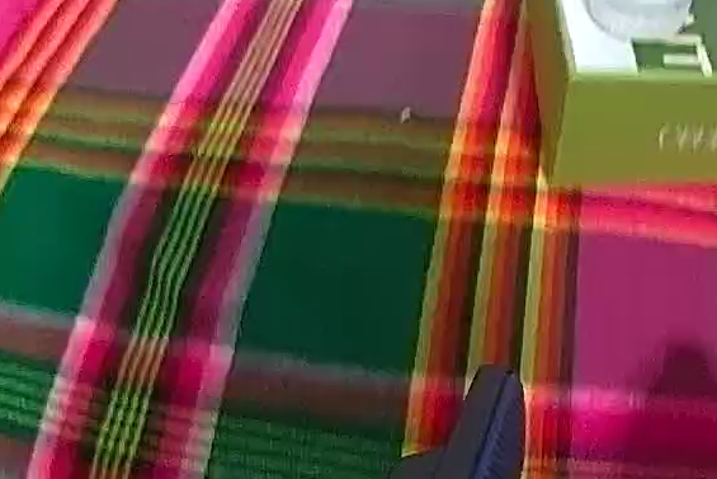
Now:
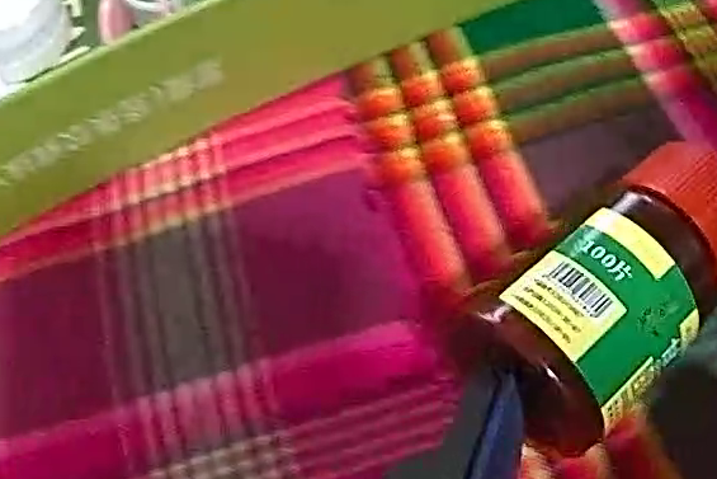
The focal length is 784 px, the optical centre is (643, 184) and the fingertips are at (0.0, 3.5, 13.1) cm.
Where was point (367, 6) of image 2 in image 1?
out of view
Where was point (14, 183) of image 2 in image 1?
[671, 149]
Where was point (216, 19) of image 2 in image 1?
out of view
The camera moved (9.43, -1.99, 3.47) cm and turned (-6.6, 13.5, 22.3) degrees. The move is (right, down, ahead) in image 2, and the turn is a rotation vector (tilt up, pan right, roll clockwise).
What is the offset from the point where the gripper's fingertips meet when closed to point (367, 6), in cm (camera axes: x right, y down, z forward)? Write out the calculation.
Same point in image 1: out of view, so can't triangulate
Depth by eye ≈ 16.4 cm
Right of the camera ≈ -6.2 cm
Down from the camera ≈ -4.0 cm
From the fingertips = (right, down, depth) − fingertips = (-6.2, -4.0, 16.4) − (0.0, 3.5, 13.1) = (-6.2, -7.5, 3.3) cm
Between the fingers? no
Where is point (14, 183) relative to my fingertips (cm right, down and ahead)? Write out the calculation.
Same point in image 1: (671, 149)
Lens distortion: too large to triangulate
Depth by eye ≈ 12.7 cm
Right of the camera ≈ -13.4 cm
Down from the camera ≈ 0.0 cm
From the fingertips = (right, down, depth) − fingertips = (-13.4, 0.0, 12.7) − (0.0, 3.5, 13.1) = (-13.4, -3.5, -0.4) cm
Between the fingers? no
